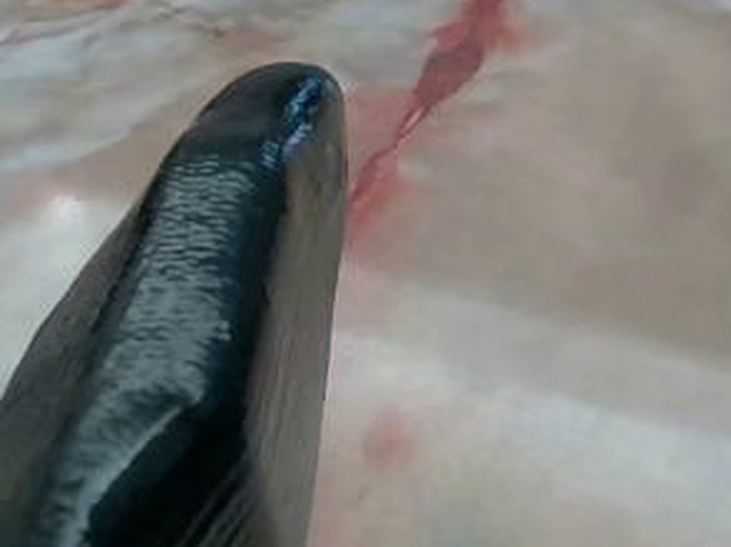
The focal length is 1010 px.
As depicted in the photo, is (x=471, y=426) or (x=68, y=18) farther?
(x=68, y=18)

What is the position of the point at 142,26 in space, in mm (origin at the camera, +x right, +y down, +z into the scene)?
(-70, -78, 314)

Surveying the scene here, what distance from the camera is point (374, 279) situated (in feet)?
0.711

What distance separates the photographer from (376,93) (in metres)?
0.271

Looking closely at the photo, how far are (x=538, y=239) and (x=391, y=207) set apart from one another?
0.035m

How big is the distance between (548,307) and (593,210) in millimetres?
34

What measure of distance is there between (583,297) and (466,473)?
4.9 centimetres

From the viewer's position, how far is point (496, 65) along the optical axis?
0.277 meters

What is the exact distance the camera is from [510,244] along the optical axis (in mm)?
221

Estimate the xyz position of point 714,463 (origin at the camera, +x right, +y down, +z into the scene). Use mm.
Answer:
(60, 32, 174)

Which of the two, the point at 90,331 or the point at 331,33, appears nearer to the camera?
the point at 90,331

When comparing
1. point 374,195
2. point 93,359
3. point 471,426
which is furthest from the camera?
point 374,195

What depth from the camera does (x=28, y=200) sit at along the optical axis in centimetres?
25.0

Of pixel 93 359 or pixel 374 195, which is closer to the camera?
pixel 93 359

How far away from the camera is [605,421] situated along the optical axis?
183 mm

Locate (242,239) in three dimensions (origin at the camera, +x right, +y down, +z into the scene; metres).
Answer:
(-0.008, -0.002, 0.065)

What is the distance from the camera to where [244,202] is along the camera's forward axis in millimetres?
68

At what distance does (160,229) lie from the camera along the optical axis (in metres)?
0.066

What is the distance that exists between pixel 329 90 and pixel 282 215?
0.092 feet

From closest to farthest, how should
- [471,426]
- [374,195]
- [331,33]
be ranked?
1. [471,426]
2. [374,195]
3. [331,33]

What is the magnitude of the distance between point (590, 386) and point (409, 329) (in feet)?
0.125

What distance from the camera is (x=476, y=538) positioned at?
0.553 ft
